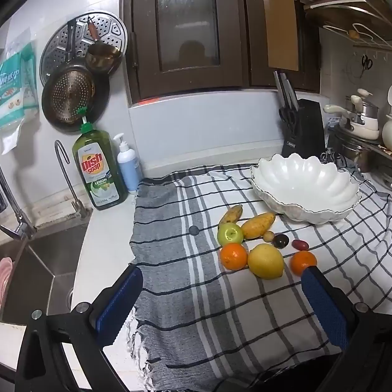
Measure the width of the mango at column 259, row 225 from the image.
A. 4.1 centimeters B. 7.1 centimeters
A.
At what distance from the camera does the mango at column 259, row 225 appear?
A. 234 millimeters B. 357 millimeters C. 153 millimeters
B.
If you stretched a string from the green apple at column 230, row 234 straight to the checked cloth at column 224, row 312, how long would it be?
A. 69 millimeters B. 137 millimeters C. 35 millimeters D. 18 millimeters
B.
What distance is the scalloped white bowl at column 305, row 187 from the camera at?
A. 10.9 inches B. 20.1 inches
B.
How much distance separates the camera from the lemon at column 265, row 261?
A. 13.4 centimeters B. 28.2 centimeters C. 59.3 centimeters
B.
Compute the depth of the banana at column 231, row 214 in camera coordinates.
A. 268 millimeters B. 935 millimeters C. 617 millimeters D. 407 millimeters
D.
